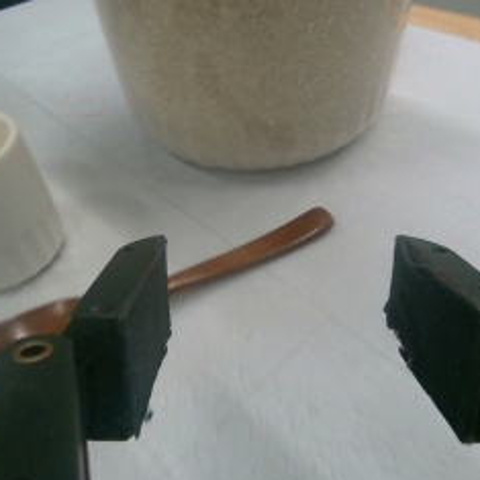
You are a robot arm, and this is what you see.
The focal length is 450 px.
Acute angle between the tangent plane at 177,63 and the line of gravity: 1°
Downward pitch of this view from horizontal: 46°
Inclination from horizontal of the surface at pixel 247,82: 89°
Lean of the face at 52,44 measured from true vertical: 90°
